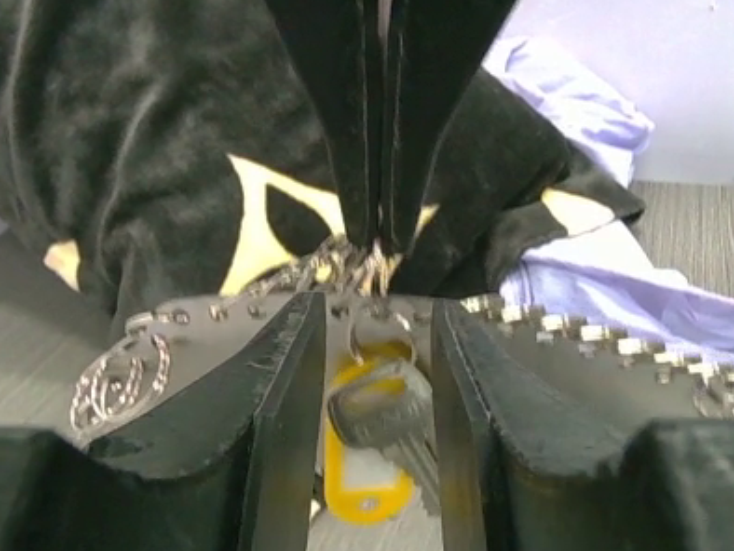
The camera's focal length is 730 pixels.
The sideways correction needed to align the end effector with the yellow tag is 0.2 centimeters to the left.
